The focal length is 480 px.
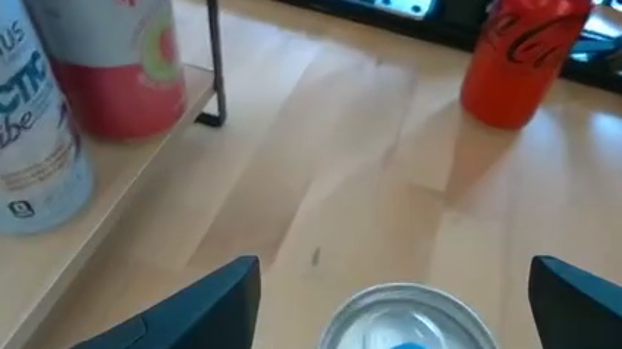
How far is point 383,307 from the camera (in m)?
0.270

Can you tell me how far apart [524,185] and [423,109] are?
0.104 m

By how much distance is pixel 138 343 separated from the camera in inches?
2.59

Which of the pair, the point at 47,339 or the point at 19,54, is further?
the point at 47,339

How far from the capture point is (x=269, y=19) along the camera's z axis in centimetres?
47.1

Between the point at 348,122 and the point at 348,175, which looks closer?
the point at 348,175

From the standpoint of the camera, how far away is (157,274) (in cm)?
28.1

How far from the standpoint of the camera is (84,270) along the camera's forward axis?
0.279m

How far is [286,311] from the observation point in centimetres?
27.0

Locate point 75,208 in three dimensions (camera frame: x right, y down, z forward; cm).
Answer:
(-11.7, 1.7, 24.5)

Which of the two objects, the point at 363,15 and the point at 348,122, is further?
the point at 363,15

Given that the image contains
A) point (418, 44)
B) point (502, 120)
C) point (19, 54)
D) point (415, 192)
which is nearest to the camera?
point (19, 54)

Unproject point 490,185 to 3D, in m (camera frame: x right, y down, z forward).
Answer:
(0.134, 0.008, 0.345)

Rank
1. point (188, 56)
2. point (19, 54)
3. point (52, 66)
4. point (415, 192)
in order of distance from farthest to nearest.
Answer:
point (188, 56) → point (415, 192) → point (52, 66) → point (19, 54)

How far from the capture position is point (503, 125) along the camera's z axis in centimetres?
37.5

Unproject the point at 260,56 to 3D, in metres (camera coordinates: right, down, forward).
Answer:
(-0.044, -0.104, 0.430)

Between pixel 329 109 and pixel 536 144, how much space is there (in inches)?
6.79

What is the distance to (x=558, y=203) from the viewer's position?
336mm

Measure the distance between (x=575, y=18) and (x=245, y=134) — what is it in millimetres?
243

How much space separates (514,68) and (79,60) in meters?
0.277

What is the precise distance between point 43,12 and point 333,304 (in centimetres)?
20.5

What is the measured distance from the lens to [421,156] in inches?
14.19

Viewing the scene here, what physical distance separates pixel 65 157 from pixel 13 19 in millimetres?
66
